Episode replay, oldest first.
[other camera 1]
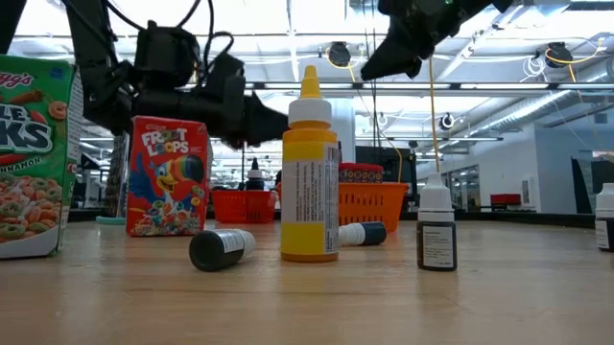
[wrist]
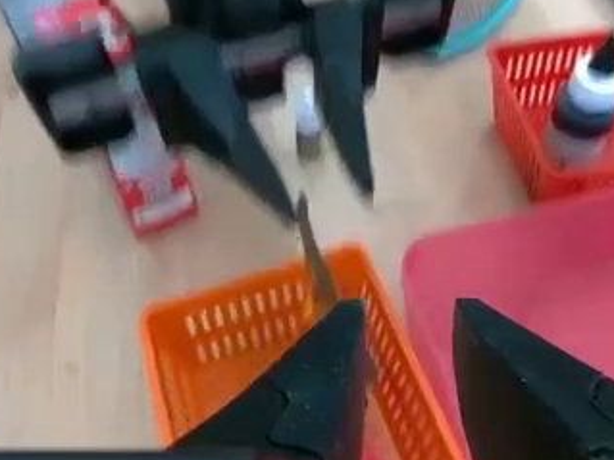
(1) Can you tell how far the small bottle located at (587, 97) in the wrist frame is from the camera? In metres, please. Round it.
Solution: Roughly 0.31m.
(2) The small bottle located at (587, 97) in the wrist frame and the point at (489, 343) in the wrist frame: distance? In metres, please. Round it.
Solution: Roughly 0.27m.
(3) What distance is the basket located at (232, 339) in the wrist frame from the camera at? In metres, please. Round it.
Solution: Roughly 0.32m.
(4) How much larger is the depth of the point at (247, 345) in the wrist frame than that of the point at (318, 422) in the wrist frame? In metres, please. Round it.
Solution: Roughly 0.27m.
